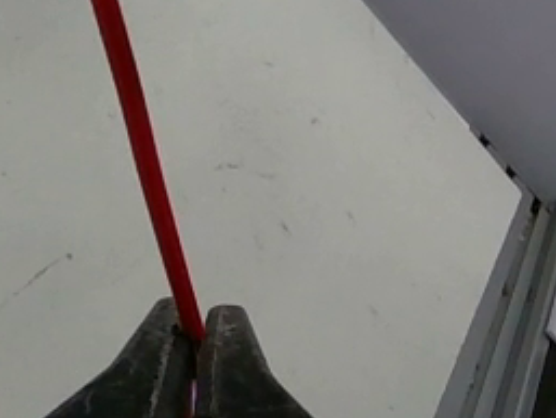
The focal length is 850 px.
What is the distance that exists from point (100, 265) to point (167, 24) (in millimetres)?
145

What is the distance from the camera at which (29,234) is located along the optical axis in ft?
0.900

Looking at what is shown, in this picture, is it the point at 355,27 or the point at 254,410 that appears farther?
the point at 355,27

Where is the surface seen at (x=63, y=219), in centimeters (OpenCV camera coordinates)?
(-7.3, 0.4, 28.8)

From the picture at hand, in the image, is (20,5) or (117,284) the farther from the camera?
(20,5)

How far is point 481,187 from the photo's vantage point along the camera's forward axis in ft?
1.738

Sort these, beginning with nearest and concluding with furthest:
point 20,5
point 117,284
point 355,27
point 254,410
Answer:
point 254,410, point 117,284, point 20,5, point 355,27

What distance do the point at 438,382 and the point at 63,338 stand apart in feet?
0.633

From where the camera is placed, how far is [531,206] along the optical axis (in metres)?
0.610

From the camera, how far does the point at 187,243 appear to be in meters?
0.324

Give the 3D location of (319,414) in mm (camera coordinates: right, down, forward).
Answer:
(15, 79, 324)

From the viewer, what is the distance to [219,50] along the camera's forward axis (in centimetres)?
40.8

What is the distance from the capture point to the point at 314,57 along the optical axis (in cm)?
47.2

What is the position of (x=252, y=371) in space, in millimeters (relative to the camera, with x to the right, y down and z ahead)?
(-3, 21, 108)

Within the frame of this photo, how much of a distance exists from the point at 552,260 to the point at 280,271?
26.8 centimetres

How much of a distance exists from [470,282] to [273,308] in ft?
0.523

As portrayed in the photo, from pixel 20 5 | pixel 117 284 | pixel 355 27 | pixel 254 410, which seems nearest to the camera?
pixel 254 410

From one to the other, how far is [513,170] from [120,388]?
57.5 centimetres

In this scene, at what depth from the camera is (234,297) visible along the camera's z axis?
1.070 ft

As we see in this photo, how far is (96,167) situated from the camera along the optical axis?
0.312m

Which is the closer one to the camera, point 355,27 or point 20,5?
point 20,5

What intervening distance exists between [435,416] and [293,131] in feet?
0.489

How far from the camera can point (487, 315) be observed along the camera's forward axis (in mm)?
460
